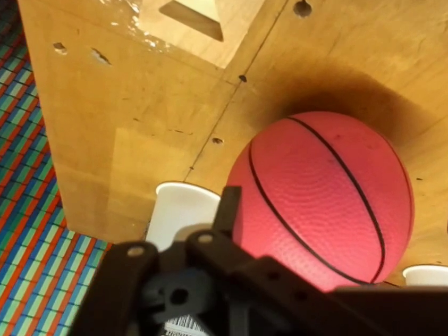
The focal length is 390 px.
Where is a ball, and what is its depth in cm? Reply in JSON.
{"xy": [325, 187], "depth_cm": 19.6}
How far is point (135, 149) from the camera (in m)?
0.375
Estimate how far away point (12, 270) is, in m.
0.877
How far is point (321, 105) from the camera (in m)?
0.260
